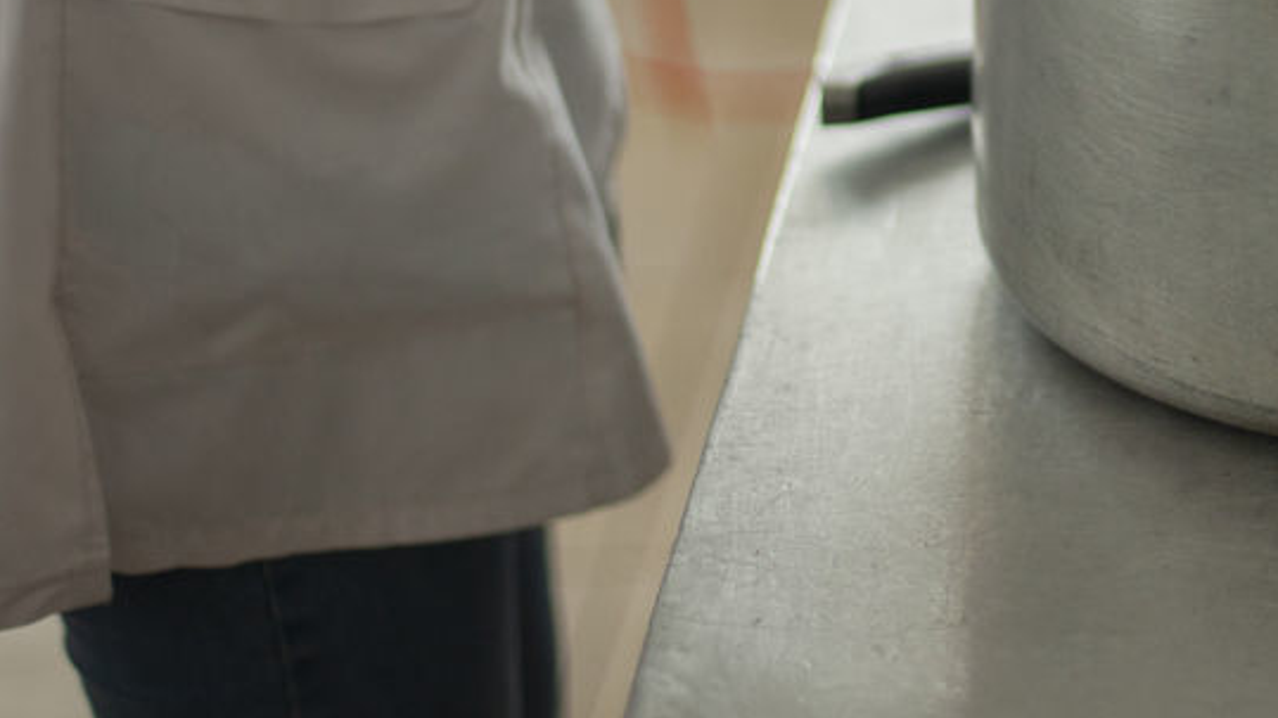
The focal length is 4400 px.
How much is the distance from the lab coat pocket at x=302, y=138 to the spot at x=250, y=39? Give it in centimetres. roughly 4.6 centimetres
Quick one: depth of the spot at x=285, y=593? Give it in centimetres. roughly 182.6 centimetres
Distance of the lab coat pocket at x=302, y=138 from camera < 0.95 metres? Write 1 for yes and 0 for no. 0
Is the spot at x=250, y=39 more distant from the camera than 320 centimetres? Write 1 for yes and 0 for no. 0
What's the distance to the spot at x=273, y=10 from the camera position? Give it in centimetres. roughly 175.9 centimetres
